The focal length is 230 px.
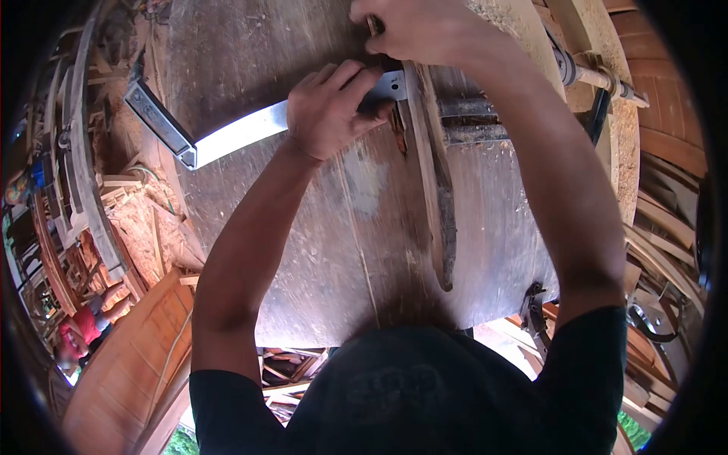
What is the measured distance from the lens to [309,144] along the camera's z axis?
0.241m

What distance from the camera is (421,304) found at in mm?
367

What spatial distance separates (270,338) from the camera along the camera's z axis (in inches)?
17.02

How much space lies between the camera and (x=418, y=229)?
32.1cm

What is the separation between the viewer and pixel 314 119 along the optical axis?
218 mm

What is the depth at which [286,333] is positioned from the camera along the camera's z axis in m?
0.418

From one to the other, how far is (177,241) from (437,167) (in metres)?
1.992

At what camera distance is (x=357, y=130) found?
0.249 meters

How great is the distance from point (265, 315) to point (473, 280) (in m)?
0.382

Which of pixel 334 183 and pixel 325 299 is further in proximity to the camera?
pixel 325 299

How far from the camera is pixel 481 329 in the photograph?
1587mm

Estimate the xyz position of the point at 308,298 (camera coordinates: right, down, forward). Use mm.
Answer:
(-84, 113, 376)

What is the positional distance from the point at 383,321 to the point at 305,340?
0.166 meters

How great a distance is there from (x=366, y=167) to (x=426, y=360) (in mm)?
254

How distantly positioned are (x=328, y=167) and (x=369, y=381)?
274 millimetres

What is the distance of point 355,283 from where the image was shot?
359mm

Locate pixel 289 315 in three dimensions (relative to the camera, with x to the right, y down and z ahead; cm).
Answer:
(-12.7, 15.4, 39.6)

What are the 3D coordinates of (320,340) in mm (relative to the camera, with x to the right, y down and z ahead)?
(-75, 213, 417)

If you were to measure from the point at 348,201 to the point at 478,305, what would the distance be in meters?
0.290

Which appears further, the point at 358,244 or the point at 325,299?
the point at 325,299
